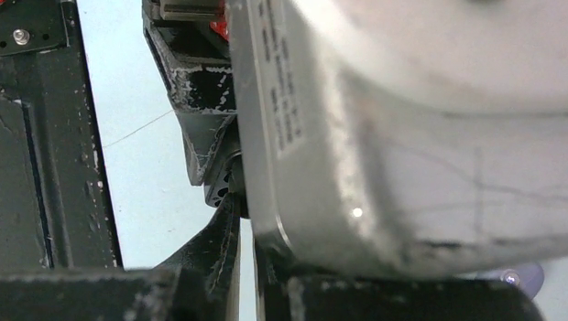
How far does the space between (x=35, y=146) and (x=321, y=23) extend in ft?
1.274

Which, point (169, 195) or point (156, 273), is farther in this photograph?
point (169, 195)

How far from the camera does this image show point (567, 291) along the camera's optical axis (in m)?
0.407

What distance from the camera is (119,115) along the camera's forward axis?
358 millimetres

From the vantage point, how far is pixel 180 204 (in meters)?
0.366

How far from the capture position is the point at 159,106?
363 millimetres

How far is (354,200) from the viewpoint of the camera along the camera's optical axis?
0.040m

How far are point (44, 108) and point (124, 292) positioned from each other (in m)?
0.385

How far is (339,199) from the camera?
0.041 m

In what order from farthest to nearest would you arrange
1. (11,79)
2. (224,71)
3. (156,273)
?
1. (11,79)
2. (224,71)
3. (156,273)

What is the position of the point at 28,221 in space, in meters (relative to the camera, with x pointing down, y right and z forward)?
(0.057, -0.237, 0.345)

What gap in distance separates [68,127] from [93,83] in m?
0.048

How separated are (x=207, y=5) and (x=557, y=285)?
45.7cm

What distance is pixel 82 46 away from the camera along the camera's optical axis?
35.4 centimetres

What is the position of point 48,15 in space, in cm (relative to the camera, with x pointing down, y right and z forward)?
(-13.5, -21.9, 34.3)

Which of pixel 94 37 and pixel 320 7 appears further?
pixel 94 37

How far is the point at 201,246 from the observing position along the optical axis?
9.1 cm

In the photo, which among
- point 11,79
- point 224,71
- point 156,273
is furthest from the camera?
point 11,79

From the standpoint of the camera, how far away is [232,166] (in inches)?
5.74

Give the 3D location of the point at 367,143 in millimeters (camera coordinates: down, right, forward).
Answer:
(-2, 8, 40)

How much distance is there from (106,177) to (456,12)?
1.207 feet

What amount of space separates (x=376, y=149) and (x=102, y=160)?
36.6 centimetres

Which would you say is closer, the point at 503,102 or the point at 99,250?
the point at 503,102
